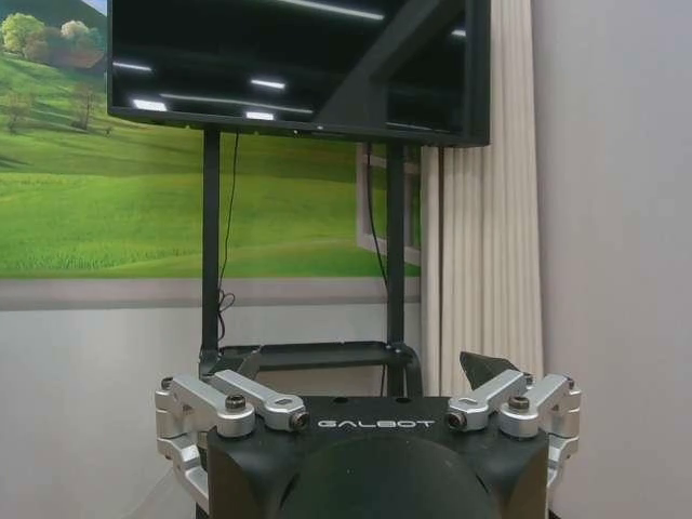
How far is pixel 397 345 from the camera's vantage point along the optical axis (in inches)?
46.15

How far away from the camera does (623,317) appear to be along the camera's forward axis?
103.6 centimetres

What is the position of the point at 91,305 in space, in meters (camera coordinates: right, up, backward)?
(-0.682, -0.116, -1.149)

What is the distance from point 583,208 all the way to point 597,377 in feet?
1.499

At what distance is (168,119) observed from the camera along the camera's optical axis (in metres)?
0.950

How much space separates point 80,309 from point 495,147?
1263 millimetres

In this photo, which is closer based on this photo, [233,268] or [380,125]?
[380,125]

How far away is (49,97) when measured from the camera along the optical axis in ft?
3.700

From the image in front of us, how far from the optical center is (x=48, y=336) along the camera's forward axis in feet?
3.696

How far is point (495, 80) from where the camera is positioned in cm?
125.3

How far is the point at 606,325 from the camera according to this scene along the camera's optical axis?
3.557 ft

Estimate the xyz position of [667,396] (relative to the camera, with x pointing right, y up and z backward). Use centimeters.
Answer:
(72.8, -29.7, -93.4)

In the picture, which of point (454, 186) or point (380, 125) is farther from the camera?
point (454, 186)

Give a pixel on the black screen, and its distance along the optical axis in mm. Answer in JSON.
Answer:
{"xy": [293, 64], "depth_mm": 1016}

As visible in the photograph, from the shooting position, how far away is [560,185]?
4.017ft

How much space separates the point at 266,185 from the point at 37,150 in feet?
2.001

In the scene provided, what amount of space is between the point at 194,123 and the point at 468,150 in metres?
0.757
